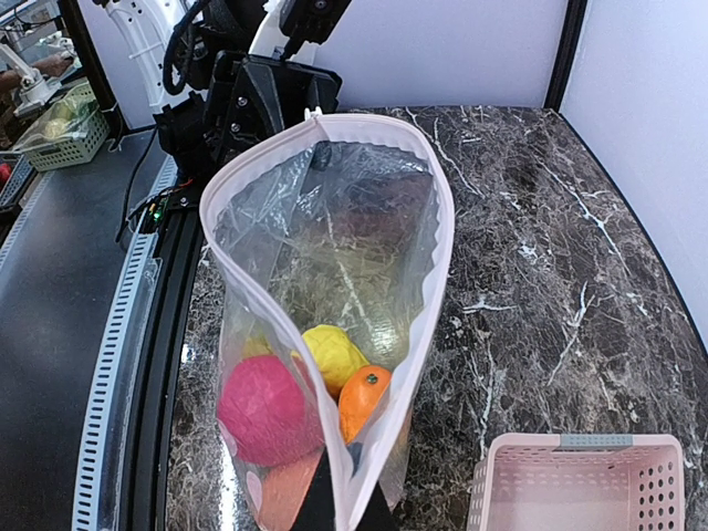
[request] depth of the spot at pixel (74, 357)
[reply] Approx. 41.6 centimeters.
[request] What distance is the spot at pixel (177, 413) from the camera at?
[reply] Approx. 37.5 centimeters.
[request] What's the distance from my viewpoint to the spot at pixel (185, 480)?
[reply] Approx. 33.0 centimeters.
[request] Is the spot at pixel (185, 205) less than 30 centimeters from the camera? Reply YES or NO.
[reply] NO.
[request] For this image, is the spot at pixel (513, 316) less than 90 centimeters away from the camera? Reply YES or NO.
[reply] YES.
[request] From the camera's point of view, which is nearer: the spot at pixel (580, 325) or the spot at pixel (298, 448)?
[reply] The spot at pixel (298, 448).
